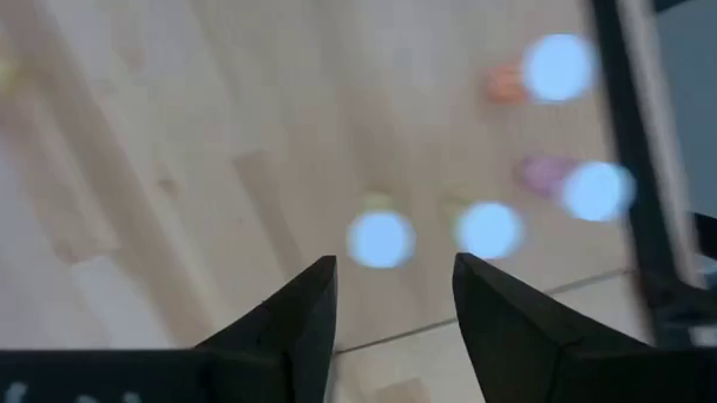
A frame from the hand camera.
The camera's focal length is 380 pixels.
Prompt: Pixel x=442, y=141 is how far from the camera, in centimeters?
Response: Somewhere near 22.3 cm.

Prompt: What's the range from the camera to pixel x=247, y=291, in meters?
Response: Estimated at 0.296 m.

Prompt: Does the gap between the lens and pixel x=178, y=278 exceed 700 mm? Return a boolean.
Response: false

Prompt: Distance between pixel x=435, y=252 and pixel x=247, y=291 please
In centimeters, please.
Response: They're about 15.1 cm apart.

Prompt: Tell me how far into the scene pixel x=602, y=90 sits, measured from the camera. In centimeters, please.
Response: It's roughly 21.5 cm from the lens.

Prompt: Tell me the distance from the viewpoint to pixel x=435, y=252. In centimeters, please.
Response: Somewhere near 23.8 cm.

